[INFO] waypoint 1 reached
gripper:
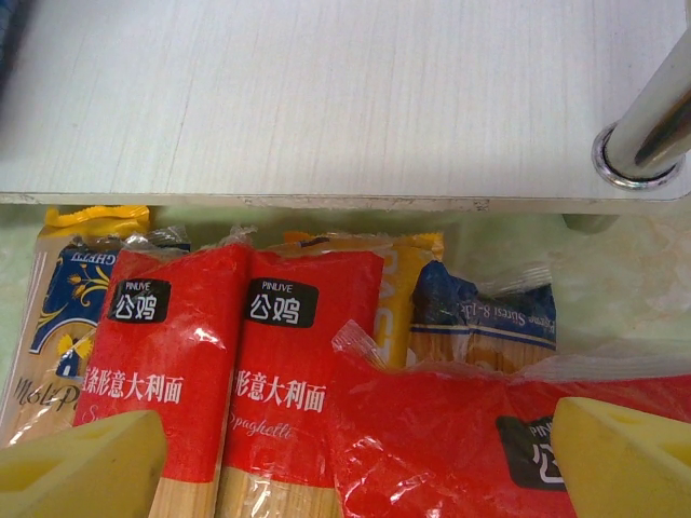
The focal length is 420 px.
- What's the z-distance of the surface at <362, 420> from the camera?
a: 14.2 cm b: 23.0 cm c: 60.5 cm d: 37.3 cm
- a
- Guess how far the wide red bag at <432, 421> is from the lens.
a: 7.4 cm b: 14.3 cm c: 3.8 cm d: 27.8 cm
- b
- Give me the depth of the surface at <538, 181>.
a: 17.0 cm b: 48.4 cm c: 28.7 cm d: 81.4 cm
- a
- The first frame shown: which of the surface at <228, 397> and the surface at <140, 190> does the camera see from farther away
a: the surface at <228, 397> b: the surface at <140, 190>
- b
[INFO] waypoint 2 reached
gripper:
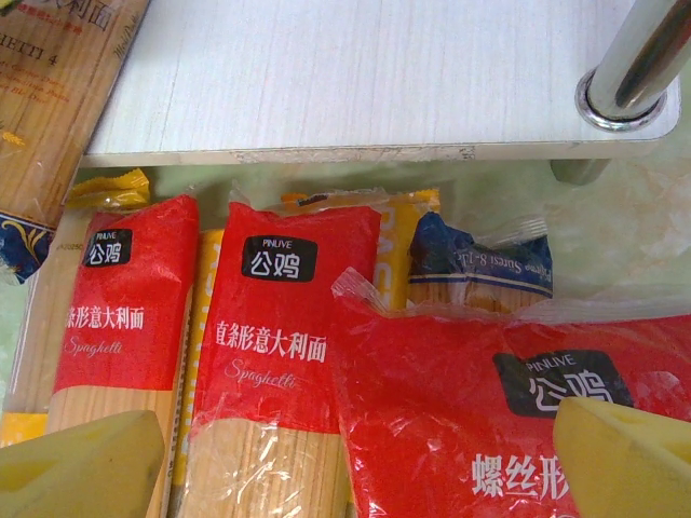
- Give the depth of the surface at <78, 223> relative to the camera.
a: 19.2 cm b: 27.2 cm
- b
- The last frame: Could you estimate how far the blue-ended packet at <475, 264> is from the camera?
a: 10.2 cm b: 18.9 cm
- b
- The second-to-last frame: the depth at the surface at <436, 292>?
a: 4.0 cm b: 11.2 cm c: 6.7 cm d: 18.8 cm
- d
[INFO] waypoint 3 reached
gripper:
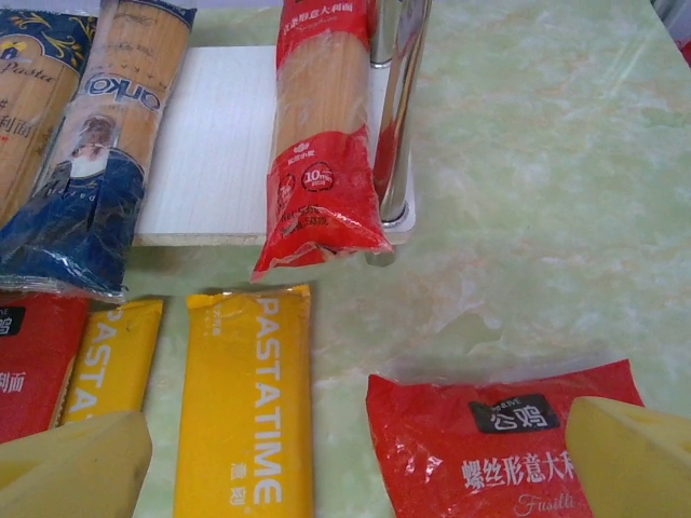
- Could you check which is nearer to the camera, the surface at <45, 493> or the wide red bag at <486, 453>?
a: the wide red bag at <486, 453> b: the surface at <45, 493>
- b
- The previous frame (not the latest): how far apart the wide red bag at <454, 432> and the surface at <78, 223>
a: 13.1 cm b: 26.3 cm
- b
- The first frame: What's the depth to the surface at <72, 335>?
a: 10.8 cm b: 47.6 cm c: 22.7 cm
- c
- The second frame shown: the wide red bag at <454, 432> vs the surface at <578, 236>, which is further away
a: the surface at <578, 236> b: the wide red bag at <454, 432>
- a
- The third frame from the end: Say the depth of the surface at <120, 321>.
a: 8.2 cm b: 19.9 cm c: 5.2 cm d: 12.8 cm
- b
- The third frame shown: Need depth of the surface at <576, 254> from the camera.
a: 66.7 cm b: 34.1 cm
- b
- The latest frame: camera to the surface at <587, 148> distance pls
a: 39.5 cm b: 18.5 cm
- a
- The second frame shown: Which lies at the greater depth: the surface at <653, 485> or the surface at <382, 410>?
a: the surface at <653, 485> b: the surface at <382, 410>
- b
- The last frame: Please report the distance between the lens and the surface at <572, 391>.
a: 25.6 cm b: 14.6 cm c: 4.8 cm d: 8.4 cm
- a
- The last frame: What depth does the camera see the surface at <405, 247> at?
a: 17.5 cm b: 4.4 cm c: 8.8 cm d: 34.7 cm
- d
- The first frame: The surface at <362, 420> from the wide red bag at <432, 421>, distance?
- 2.4 cm
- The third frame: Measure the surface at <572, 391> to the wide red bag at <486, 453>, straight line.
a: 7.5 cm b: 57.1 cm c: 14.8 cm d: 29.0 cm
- a
